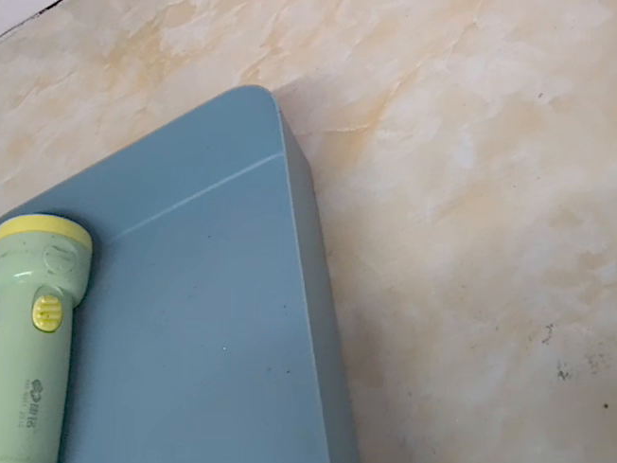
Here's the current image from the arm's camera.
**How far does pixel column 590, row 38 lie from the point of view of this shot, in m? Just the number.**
0.266

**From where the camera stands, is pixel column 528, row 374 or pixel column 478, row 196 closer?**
pixel column 528, row 374

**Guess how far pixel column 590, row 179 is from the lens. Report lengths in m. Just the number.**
0.237

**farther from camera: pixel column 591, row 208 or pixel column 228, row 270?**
pixel column 228, row 270

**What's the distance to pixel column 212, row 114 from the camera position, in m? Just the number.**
0.312

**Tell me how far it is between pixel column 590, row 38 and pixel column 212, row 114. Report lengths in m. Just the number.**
0.178

